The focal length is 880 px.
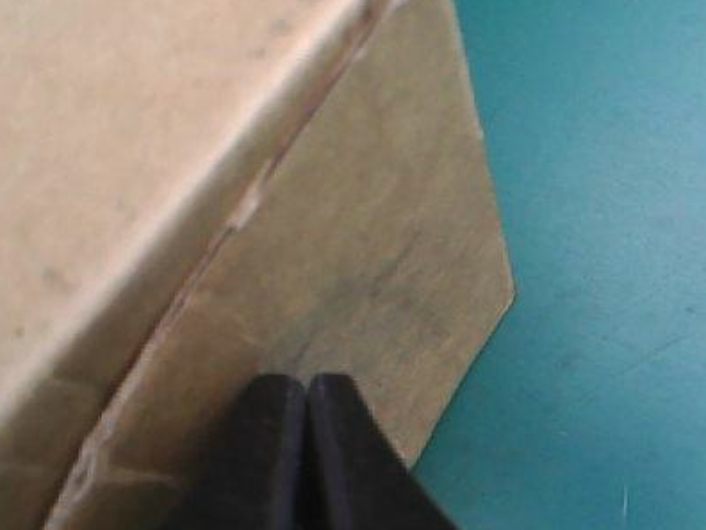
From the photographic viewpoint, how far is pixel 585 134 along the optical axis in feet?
0.897

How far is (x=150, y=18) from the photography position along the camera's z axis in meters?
0.097

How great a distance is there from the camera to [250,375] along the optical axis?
0.120m

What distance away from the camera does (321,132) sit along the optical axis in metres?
0.102

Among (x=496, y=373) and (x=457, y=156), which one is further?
(x=496, y=373)

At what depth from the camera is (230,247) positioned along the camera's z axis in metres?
0.098

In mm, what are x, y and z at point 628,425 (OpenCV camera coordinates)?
(77, 45, 258)

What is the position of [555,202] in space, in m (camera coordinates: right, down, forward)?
(0.061, -0.019, 0.273)

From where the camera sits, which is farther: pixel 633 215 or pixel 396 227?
pixel 633 215

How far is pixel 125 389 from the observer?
95mm

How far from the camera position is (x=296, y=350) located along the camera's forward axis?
5.07 inches

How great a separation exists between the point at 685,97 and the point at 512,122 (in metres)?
0.050

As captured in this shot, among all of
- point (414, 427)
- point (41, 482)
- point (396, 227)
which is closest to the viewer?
point (41, 482)

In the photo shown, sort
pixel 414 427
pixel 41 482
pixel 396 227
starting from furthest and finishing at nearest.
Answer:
pixel 414 427 > pixel 396 227 > pixel 41 482

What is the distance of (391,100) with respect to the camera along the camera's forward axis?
4.46 inches

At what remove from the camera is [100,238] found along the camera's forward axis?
3.47 inches

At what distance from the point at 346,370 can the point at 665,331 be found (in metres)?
0.138

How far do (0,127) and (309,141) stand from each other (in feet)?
0.113

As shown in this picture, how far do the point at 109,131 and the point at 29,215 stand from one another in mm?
12

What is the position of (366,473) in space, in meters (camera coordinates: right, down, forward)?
(0.001, 0.021, 0.093)

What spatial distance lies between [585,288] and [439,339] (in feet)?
0.266

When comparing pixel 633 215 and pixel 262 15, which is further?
pixel 633 215
